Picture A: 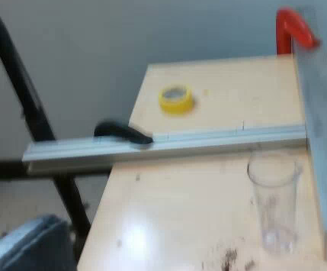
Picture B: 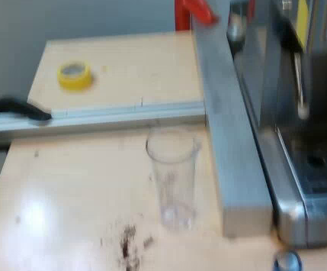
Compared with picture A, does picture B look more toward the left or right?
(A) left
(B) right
B
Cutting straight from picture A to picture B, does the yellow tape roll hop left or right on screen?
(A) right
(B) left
B
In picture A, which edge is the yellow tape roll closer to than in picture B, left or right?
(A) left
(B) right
B
